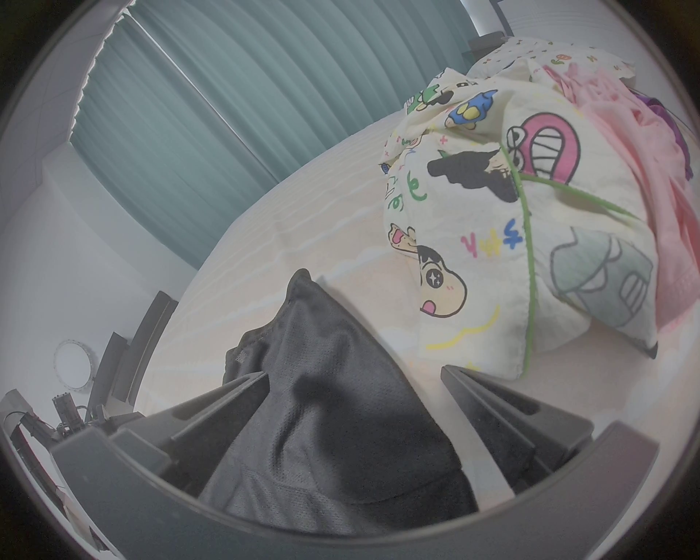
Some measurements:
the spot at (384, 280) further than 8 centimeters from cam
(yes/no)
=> yes
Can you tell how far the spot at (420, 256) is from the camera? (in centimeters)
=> 10.6 centimeters
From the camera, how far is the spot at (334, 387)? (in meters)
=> 0.093 meters
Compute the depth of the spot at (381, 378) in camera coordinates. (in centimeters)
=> 8.5 centimeters
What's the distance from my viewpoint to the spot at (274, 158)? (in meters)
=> 1.163 meters
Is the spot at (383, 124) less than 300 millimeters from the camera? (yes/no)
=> no
